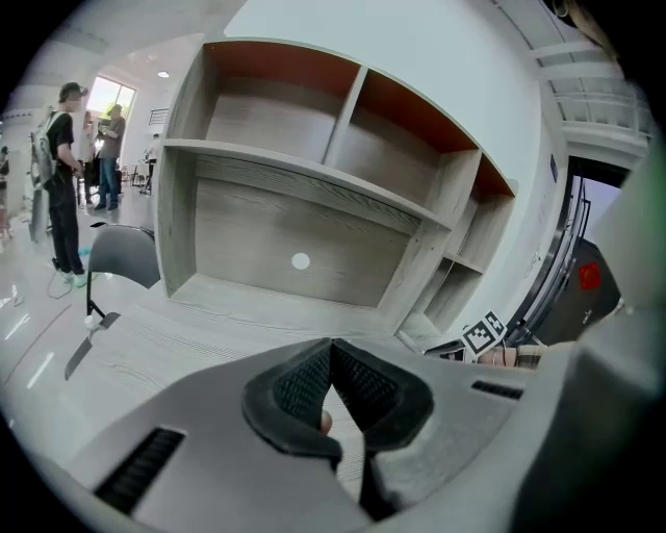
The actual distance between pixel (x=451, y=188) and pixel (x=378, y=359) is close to 0.448 m.
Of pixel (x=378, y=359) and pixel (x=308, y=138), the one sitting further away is pixel (x=308, y=138).
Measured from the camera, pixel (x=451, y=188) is 0.322 m away.
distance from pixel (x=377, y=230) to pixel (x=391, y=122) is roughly 0.294 m
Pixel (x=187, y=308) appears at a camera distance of 0.275 m.
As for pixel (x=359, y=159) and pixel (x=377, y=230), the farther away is pixel (x=377, y=230).
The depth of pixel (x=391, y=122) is 0.303 m.
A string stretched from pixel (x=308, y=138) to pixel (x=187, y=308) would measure 0.473 m.
